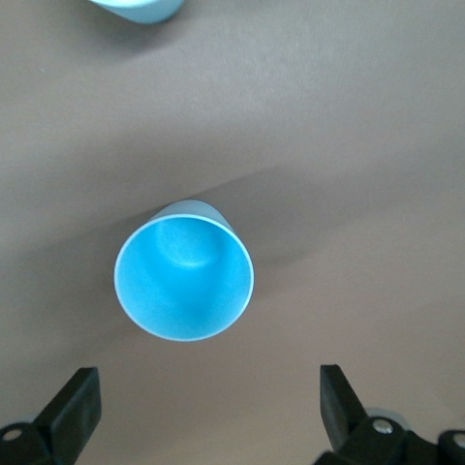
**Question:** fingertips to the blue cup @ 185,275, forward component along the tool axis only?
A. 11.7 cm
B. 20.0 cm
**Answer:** A

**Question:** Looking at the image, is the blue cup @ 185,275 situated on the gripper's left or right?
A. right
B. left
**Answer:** B

